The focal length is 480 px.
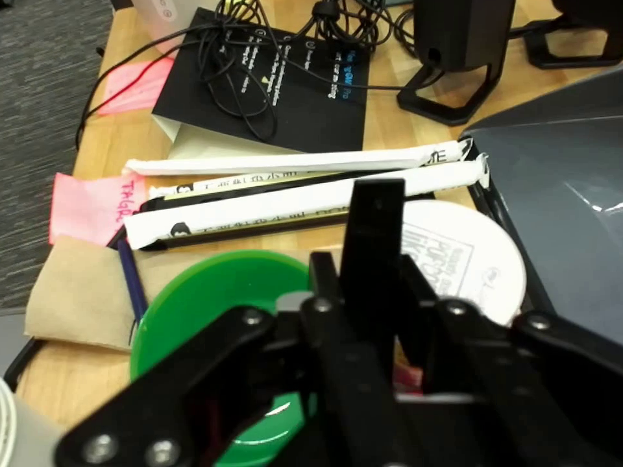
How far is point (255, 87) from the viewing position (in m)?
0.401

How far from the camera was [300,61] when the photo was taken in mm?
434

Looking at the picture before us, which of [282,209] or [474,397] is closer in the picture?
[474,397]

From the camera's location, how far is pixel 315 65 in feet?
1.428

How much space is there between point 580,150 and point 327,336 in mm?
320

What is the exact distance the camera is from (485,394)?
9.0 cm

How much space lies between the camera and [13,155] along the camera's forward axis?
1.844 meters

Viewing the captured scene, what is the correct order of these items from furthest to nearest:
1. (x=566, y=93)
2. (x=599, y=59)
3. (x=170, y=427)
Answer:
(x=599, y=59) > (x=566, y=93) > (x=170, y=427)

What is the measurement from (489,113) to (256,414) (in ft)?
1.161

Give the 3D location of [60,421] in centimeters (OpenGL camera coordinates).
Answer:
(-16.1, -12.1, -29.5)

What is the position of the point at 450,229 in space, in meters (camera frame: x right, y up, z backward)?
(0.067, 0.002, -0.238)

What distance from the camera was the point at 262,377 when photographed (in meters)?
0.117

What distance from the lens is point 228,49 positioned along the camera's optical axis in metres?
0.405

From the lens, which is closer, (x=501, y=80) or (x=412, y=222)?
(x=412, y=222)

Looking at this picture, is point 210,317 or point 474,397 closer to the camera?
point 474,397

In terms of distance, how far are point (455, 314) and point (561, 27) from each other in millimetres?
410

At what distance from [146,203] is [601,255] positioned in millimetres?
315

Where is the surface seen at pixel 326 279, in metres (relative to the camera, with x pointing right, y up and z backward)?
(0.004, -0.014, -0.146)

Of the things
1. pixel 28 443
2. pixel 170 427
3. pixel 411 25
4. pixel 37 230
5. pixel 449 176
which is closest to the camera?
pixel 170 427

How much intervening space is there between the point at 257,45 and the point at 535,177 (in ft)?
0.845

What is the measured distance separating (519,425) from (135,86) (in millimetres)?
479

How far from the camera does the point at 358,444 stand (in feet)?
0.238

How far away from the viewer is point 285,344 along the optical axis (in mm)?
118
